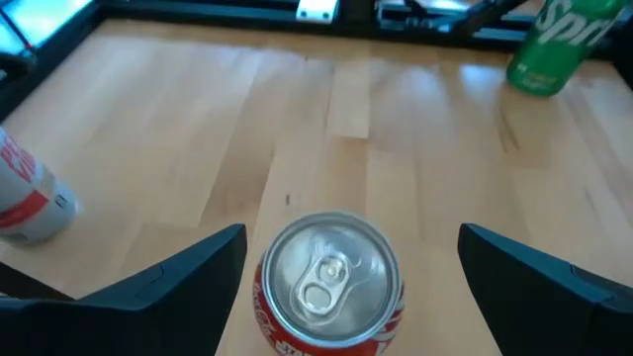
Seen from the wrist camera, the green can is offset from the fingertips by 23.6 cm right.
Viewed through the wrist-mounted camera, the green can is displaced vertically from the gripper's boresight by 9.6 cm up.
The photo places the green can at a depth of 30.6 cm.
